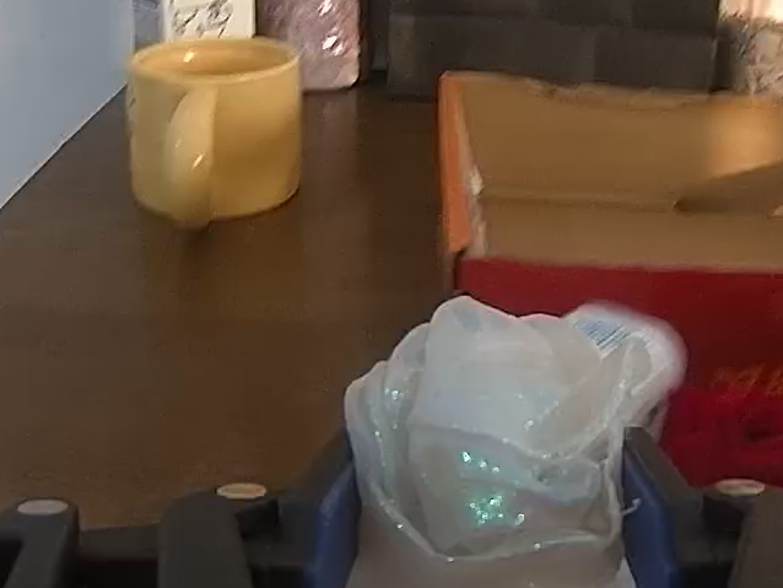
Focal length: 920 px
Jaw opening for the yellow mug at [209, 107]? Measure in centimetres.
9.0 cm
How far off is the yellow mug at [209, 107] from whoever took this picture? Measure in centimetres.
41.7 cm
